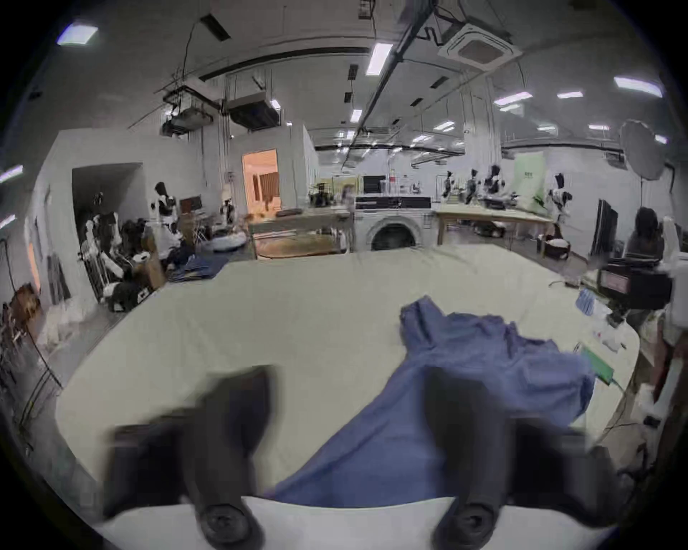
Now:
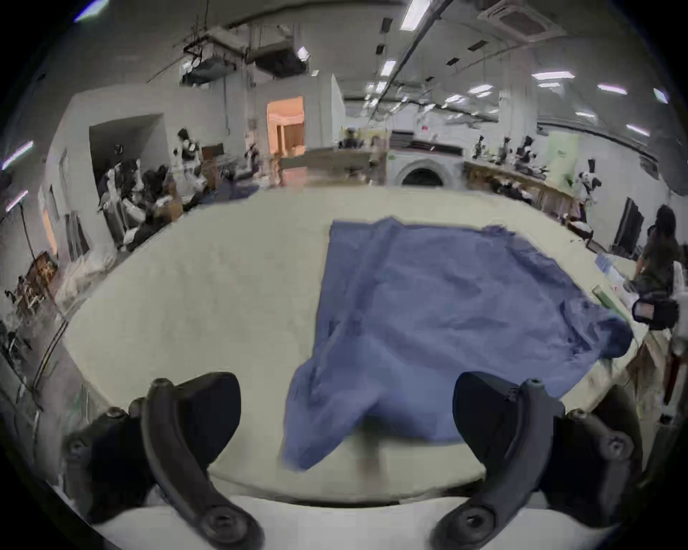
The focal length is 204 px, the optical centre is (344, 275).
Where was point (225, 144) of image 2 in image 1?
[203, 197]
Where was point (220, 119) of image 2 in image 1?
[198, 171]
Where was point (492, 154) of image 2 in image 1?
[461, 188]
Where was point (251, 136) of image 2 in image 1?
[227, 190]
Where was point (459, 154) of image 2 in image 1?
[428, 202]
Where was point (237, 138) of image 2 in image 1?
[213, 191]
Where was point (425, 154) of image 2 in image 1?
[393, 209]
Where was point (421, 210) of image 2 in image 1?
[387, 291]
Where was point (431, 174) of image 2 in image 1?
[401, 227]
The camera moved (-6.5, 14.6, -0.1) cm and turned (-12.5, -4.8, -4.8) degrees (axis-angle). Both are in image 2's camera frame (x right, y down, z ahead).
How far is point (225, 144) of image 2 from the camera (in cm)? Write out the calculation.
In image 1: (203, 197)
Lens distortion: too large to triangulate
Depth by eye ~ 436.9 cm
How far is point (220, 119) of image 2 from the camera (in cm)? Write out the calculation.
In image 1: (198, 171)
Lens distortion: too large to triangulate
Depth by eye ~ 386.8 cm
